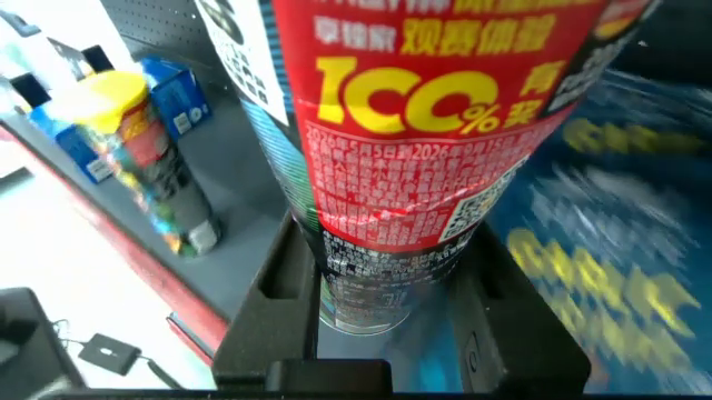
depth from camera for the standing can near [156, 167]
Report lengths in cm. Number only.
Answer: 33.7
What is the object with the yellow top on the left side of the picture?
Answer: A colorful cylindrical canister
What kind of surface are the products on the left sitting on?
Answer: A grey shelf with a red edge
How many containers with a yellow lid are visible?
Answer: One
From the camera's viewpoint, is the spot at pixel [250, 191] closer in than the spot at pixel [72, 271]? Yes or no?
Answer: Yes
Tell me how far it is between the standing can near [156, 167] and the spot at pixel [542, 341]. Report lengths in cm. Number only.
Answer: 35.0
